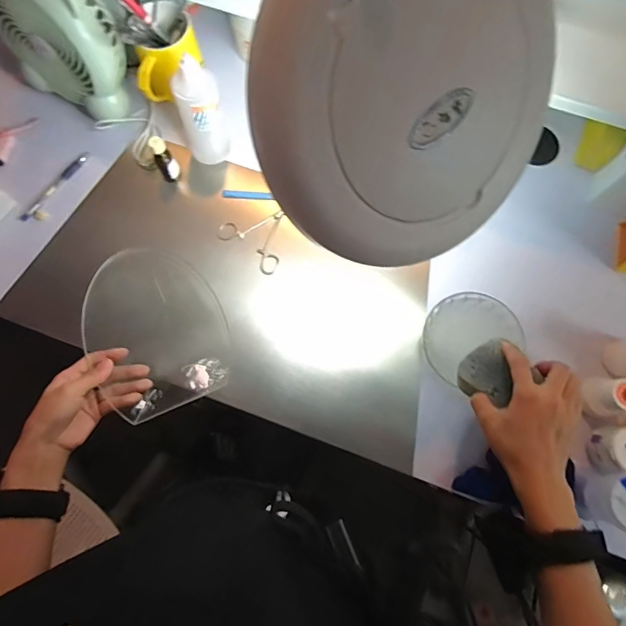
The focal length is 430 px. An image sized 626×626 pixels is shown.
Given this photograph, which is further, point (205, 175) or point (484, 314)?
point (205, 175)

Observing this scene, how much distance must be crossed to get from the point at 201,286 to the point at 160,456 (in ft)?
3.081

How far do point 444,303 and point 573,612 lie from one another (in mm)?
327

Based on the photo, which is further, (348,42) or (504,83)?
(504,83)

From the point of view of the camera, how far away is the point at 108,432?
1.256 metres

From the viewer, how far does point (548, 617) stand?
34.3 cm

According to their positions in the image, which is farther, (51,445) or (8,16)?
(8,16)

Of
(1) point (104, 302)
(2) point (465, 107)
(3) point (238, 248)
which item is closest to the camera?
(2) point (465, 107)

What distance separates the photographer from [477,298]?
0.548 m

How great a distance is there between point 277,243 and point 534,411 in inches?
14.64

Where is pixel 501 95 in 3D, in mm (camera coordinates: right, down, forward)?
(129, -149, 301)

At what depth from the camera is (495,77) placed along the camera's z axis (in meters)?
0.294

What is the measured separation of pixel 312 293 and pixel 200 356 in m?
0.207

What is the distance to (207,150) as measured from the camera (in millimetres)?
589

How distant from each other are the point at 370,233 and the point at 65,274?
21.39 inches

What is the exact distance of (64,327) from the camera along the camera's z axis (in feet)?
2.247

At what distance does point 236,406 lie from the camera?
55.5 centimetres

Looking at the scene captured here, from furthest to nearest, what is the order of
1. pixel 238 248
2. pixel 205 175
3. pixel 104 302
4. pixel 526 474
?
pixel 205 175 → pixel 238 248 → pixel 104 302 → pixel 526 474

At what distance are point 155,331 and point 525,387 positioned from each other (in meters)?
0.404

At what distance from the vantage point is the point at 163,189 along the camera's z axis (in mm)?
644

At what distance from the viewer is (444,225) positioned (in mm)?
327

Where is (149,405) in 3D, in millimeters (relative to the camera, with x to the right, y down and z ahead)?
(-177, 100, 458)

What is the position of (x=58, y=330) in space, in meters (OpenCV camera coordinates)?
(-0.409, 0.029, 0.679)
